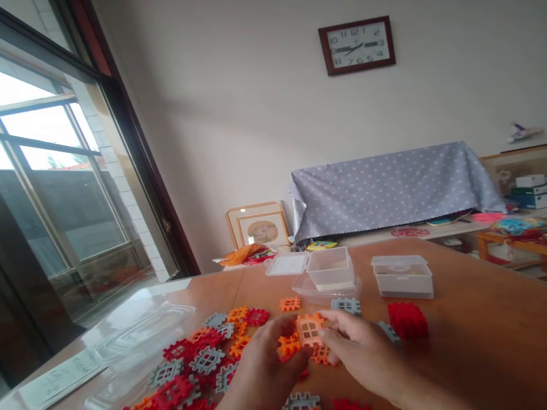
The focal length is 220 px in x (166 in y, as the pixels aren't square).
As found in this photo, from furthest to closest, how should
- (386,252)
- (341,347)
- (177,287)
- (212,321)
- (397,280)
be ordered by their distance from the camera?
(177,287) > (386,252) > (212,321) > (397,280) > (341,347)

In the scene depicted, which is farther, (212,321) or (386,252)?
(386,252)

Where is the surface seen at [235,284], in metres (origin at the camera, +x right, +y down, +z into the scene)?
(-0.136, 0.383, 0.783)

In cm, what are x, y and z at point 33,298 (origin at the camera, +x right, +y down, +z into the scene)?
(-82.7, 43.1, 77.7)

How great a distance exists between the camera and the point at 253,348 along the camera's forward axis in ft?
0.947

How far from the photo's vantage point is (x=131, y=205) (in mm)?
1671

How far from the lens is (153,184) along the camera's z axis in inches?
61.29

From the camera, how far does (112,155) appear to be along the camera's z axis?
1.583 meters

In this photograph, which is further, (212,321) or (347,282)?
(212,321)

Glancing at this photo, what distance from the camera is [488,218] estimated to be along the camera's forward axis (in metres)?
1.448

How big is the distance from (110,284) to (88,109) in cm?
176.7

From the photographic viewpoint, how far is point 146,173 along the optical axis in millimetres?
1532

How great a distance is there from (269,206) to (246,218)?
0.249 metres

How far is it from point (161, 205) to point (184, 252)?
1.703 feet

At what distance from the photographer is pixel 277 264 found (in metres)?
0.598

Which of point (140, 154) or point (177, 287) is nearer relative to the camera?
point (177, 287)

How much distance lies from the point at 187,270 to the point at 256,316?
1.339 meters

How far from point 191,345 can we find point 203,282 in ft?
1.321

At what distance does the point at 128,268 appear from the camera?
194.6cm

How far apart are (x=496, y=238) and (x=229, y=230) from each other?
1.888 meters

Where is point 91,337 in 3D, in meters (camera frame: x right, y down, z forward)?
(-0.552, 0.536, 0.675)

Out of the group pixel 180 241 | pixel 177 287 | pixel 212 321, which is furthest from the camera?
pixel 180 241

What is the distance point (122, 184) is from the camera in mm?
1631
